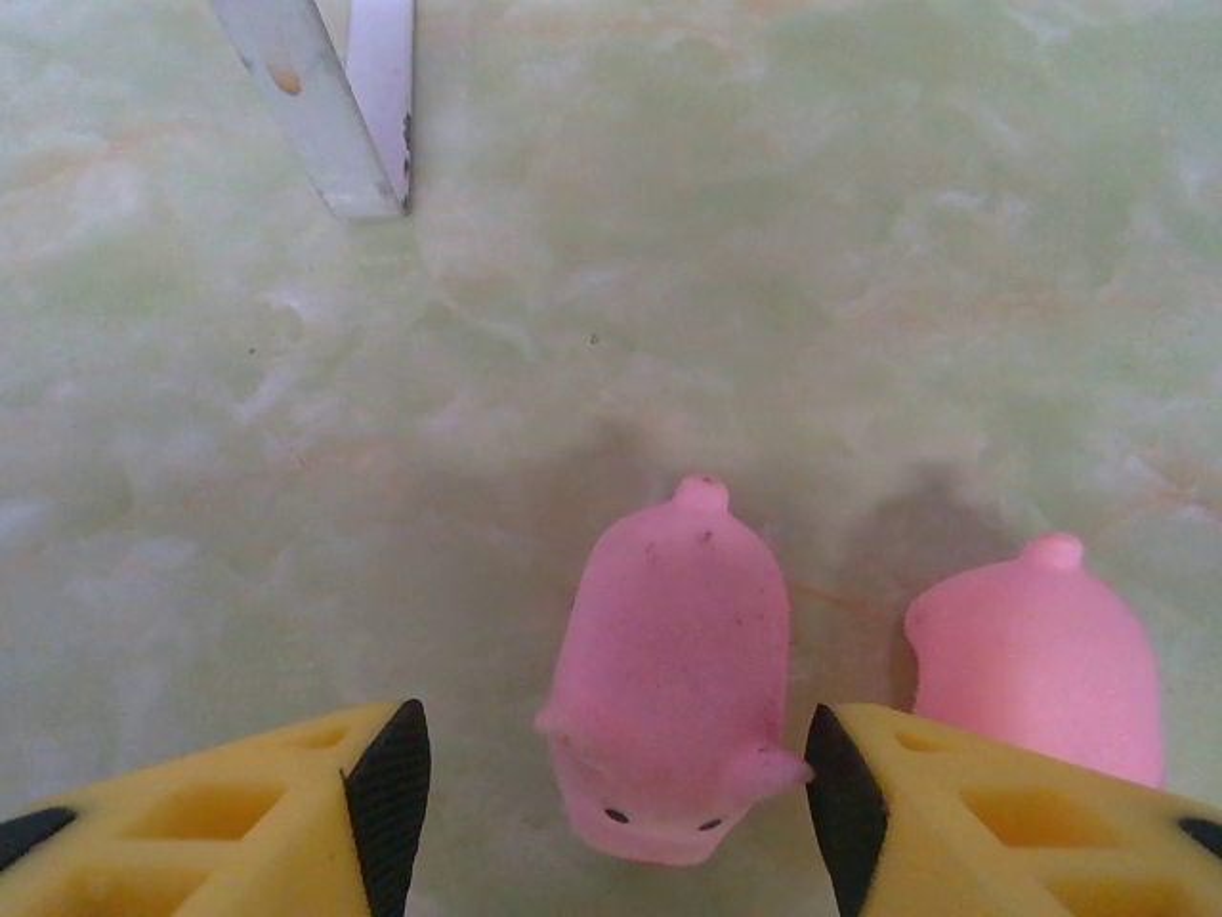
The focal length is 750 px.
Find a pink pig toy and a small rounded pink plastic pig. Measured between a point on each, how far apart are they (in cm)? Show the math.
Pink pig toy: pixel (659, 721), depth ≈ 8.7 cm
Small rounded pink plastic pig: pixel (1033, 658), depth ≈ 9.1 cm
Offset across the image ≈ 4.7 cm
Depth offset = 9.1 - 8.7 = 0.4 cm
Total distance = √(offset across the image² + depth offset²) = √(4.7² + 0.4²) = 4.7 cm
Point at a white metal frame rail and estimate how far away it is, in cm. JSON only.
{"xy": [346, 119], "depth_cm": 10.4}
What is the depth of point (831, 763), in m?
0.086
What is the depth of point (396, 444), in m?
0.122
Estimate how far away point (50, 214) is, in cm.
13.1
